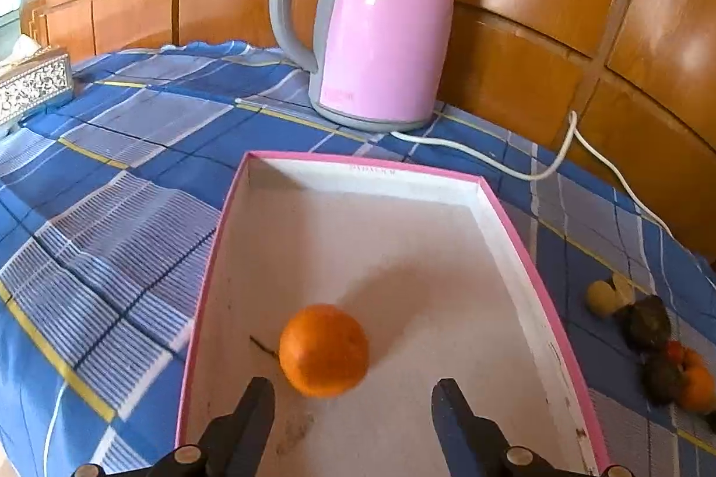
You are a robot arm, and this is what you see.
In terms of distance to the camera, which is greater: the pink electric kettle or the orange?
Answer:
The pink electric kettle.
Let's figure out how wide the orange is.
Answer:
4.0 centimetres.
